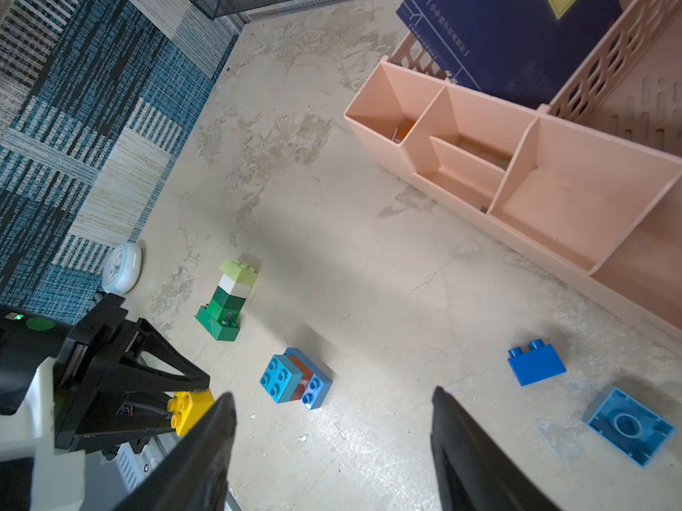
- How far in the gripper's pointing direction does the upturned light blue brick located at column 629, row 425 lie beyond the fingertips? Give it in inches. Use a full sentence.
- Counting only the direction the gripper points, the upturned light blue brick located at column 629, row 425 is ahead of the jaw tips by 2.5 inches.
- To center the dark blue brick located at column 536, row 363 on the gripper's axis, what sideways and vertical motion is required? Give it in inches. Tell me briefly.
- Go 5.9 inches right and 3.0 inches down.
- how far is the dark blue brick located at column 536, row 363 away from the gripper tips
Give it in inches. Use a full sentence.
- The gap from the gripper tips to the dark blue brick located at column 536, row 363 is around 7.6 inches.
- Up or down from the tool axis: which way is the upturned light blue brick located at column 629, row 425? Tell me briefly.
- Go down.
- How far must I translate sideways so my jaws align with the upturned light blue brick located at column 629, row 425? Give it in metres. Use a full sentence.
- The sideways correction needed to align the end effector with the upturned light blue brick located at column 629, row 425 is 0.197 metres right.
